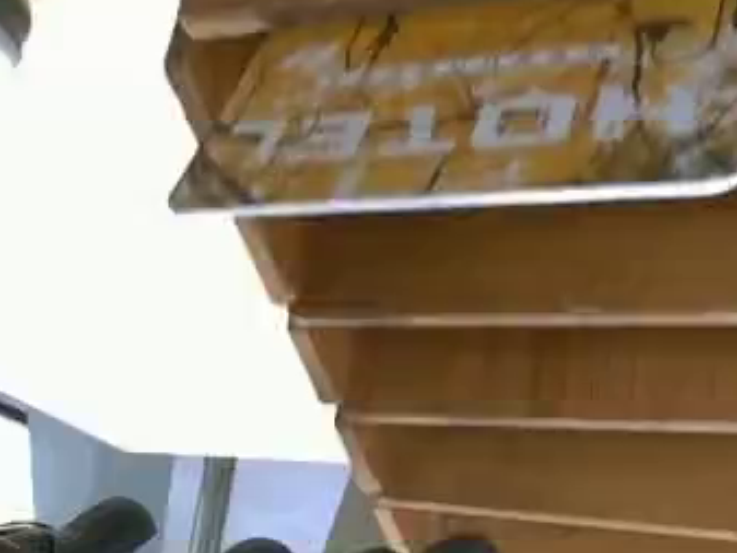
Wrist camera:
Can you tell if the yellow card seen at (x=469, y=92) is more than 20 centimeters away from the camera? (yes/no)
no
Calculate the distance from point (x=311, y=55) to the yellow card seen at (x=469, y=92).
about 2.4 centimeters
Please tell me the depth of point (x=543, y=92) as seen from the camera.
about 9.5 centimeters
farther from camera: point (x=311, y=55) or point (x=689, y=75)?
point (x=311, y=55)
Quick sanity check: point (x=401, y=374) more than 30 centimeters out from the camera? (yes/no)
no
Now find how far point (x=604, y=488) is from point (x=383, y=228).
about 6.3 centimeters
